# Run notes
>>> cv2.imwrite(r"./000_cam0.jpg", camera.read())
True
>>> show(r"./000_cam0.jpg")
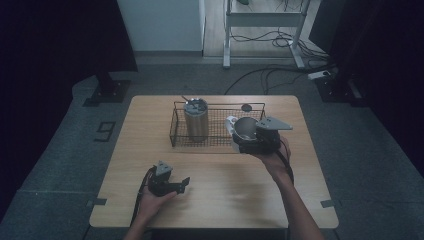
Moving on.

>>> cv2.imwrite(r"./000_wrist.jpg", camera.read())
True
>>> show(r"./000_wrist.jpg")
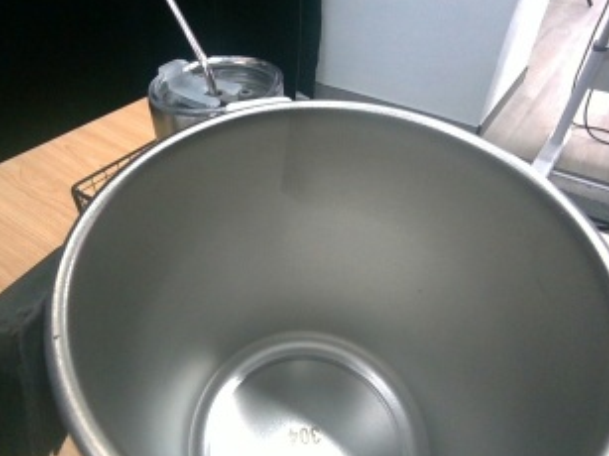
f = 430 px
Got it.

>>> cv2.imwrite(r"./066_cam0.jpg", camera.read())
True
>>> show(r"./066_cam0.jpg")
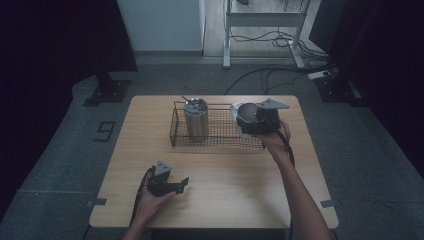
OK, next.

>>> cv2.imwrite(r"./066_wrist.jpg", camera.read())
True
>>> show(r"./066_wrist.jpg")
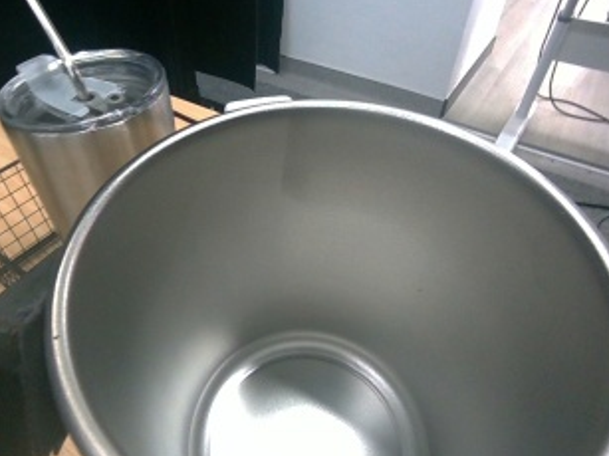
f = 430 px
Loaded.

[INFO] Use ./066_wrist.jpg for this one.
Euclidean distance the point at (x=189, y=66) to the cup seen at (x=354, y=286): 5.3 ft
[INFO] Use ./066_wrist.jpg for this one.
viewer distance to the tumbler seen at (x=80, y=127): 0.6 ft
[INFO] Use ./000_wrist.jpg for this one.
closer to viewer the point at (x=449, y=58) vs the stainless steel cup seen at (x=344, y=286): the stainless steel cup seen at (x=344, y=286)
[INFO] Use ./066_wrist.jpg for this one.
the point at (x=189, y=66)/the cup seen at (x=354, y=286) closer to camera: the cup seen at (x=354, y=286)
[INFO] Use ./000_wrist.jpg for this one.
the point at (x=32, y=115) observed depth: 3.1 ft
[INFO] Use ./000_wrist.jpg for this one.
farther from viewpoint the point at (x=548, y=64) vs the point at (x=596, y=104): the point at (x=548, y=64)
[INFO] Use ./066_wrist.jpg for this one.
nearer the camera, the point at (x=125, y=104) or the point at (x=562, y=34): the point at (x=125, y=104)
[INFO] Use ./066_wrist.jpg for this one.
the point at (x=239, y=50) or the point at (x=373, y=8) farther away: the point at (x=373, y=8)
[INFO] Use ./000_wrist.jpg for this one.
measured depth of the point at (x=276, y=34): 4.8 ft
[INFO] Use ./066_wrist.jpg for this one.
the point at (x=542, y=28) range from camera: 8.3 ft
